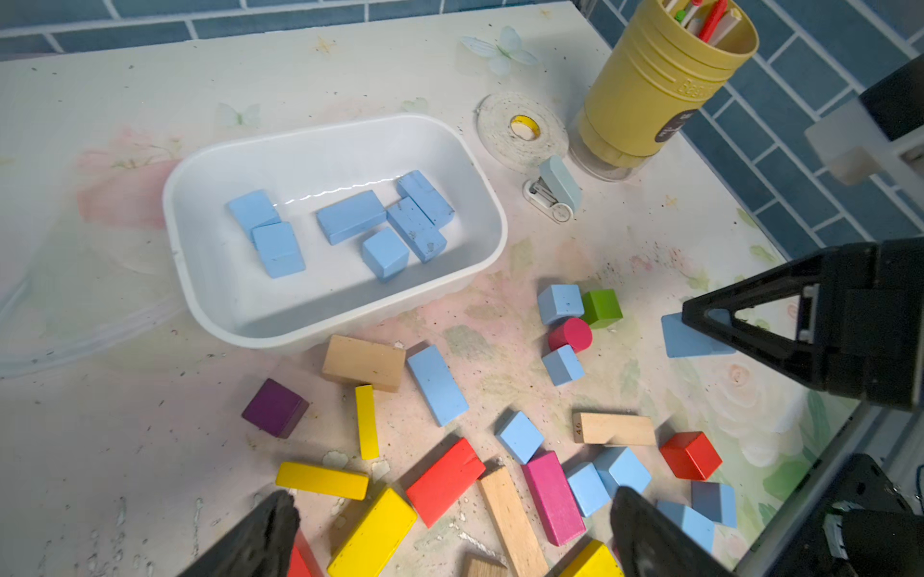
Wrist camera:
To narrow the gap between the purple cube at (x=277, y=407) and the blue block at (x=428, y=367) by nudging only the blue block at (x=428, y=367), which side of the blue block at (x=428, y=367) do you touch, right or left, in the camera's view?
right

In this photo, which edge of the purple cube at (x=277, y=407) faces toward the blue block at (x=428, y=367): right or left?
right

